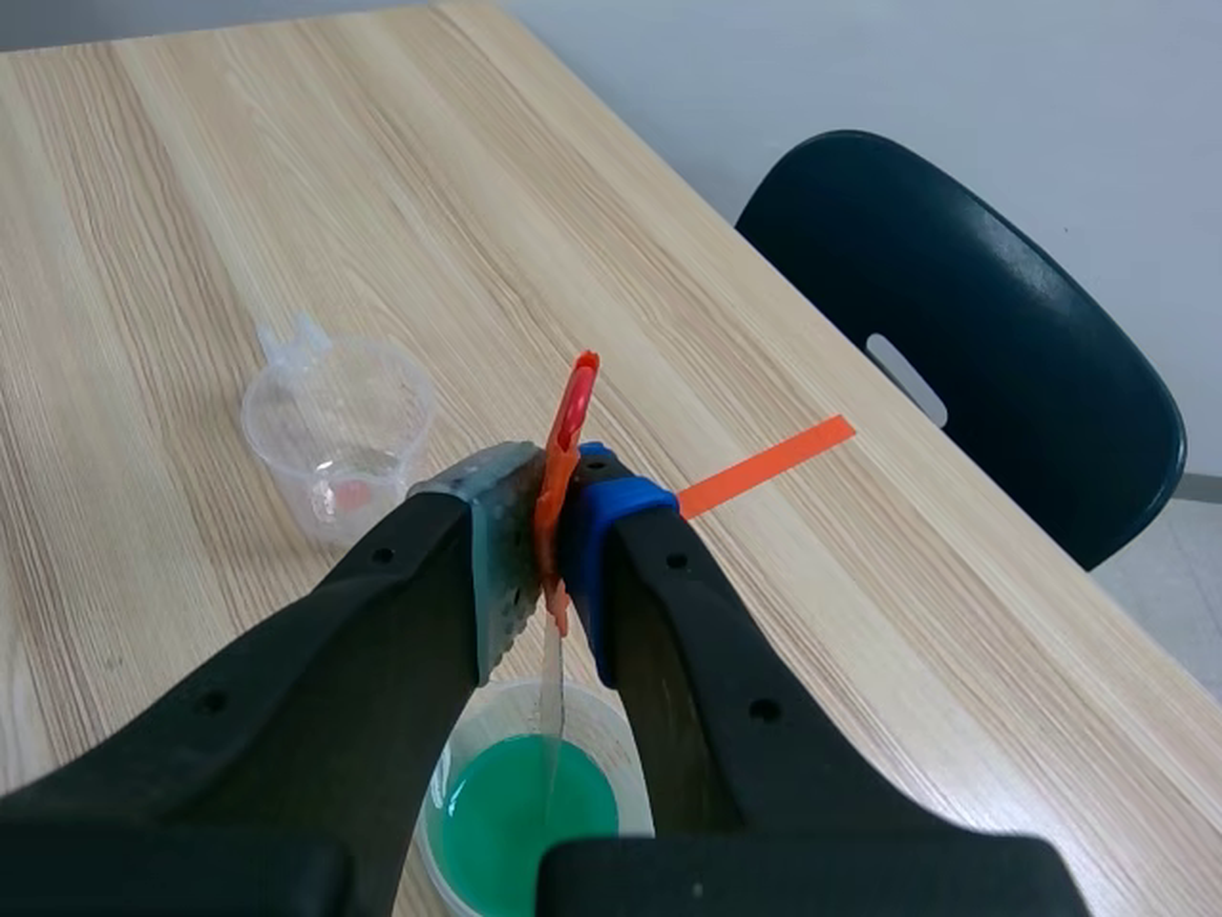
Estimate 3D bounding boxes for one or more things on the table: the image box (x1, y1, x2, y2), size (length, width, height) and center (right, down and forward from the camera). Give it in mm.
1. clear plastic measuring cup: [241, 315, 435, 546]; [108, 90, 83]; [-144, -9, 416] mm

